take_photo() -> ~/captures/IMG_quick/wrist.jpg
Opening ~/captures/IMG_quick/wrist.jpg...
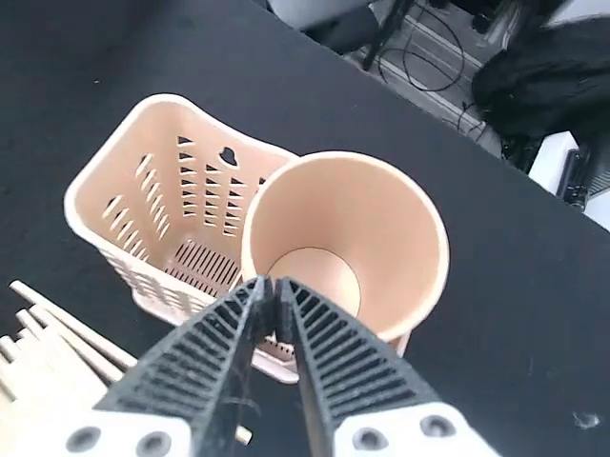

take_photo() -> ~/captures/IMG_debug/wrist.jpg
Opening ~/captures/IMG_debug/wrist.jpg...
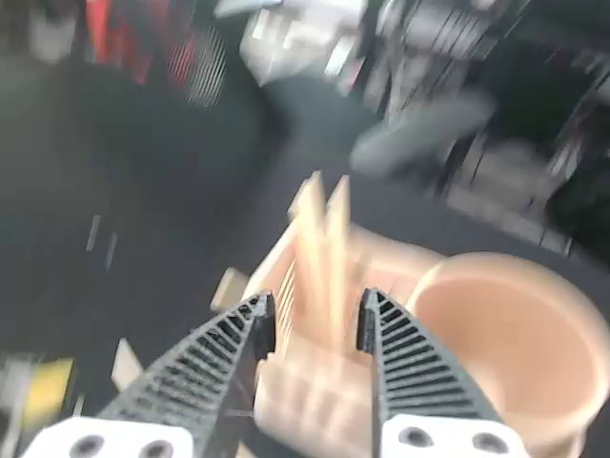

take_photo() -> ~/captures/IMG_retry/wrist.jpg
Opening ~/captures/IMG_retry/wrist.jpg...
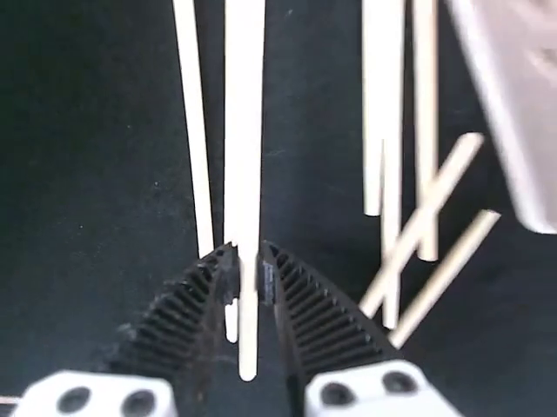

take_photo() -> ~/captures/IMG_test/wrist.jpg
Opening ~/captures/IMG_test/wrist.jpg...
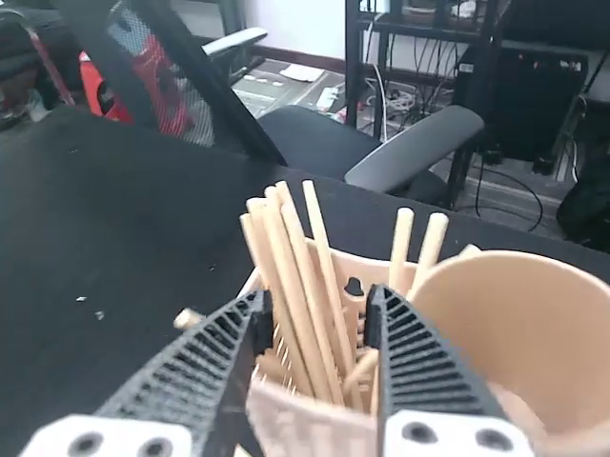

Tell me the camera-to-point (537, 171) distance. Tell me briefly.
That's 60.4 inches.
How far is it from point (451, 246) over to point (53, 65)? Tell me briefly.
I get 61.0 inches.
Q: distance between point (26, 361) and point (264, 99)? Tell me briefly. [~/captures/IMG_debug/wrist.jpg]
About 13.7 inches, straight-line.
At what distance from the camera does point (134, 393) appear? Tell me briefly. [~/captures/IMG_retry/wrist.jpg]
I'd say 2.9 inches.
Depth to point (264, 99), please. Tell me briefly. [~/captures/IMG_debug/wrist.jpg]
About 19.9 inches from the camera.
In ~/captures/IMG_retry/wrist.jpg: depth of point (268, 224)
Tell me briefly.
I'd say 6.3 inches.
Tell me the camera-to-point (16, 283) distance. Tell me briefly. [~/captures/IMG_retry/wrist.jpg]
Its depth is about 6.5 inches.
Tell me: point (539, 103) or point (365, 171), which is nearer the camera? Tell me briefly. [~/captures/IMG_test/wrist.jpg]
Should be point (365, 171).
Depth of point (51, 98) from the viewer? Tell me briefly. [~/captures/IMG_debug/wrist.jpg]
The depth is 20.0 inches.
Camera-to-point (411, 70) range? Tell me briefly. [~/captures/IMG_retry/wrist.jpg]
Depth: 5.6 inches.
